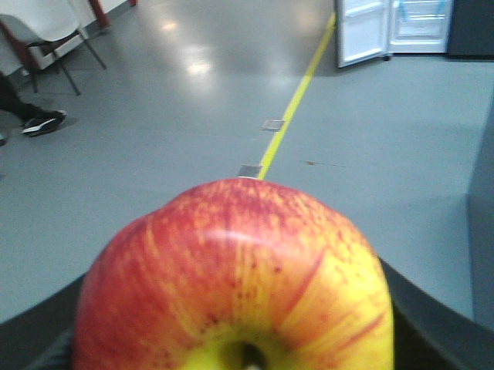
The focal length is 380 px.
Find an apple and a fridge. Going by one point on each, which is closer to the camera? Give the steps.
Apple: pixel (244, 275), depth ≈ 7.5 cm
Fridge: pixel (374, 28), depth ≈ 255.0 cm
Depths: 7.5 < 255.0
Closer to the camera: apple
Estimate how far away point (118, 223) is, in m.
1.928
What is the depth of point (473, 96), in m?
2.220
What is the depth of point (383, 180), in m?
1.836
